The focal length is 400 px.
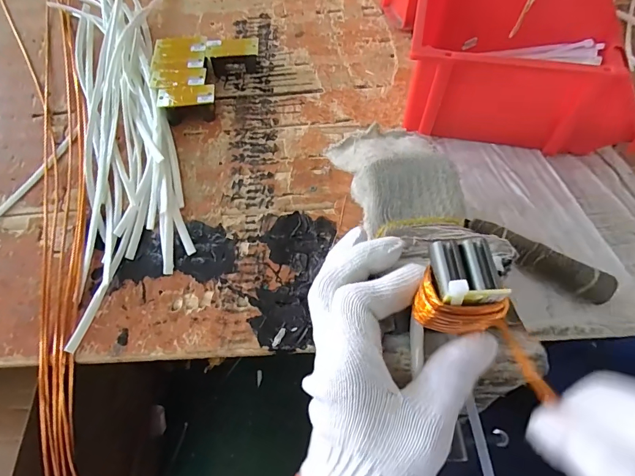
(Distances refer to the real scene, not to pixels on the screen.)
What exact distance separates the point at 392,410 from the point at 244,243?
0.255m

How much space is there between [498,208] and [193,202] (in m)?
0.339

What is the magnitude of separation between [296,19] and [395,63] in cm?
18.0

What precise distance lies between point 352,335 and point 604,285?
0.279 m

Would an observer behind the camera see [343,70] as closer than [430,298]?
No

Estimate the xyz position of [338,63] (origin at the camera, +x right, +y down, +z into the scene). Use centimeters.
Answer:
(2.9, -24.7, 56.5)

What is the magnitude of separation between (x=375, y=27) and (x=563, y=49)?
0.250 m

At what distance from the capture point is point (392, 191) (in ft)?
1.043

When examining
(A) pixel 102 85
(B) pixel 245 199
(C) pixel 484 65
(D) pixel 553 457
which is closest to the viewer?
(D) pixel 553 457

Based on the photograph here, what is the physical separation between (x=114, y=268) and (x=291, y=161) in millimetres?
233

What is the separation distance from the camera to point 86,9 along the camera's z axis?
602 millimetres

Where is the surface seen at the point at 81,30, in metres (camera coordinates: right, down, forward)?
(-0.370, -0.324, 0.595)

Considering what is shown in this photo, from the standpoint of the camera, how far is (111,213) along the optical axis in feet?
1.422

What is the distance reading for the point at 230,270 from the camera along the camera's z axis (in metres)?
0.411

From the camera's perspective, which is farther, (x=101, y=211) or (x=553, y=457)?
(x=101, y=211)

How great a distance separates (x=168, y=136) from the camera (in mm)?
490

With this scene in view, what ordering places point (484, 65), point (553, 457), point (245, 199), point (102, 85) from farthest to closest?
point (102, 85) > point (245, 199) > point (484, 65) > point (553, 457)

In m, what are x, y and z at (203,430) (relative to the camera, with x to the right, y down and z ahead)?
(-0.307, 0.517, 1.046)

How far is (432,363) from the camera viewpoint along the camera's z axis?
233 mm

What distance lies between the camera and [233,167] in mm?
473

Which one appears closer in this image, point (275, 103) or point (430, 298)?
point (430, 298)

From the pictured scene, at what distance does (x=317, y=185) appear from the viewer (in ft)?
1.513

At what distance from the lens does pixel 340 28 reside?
23.80 inches
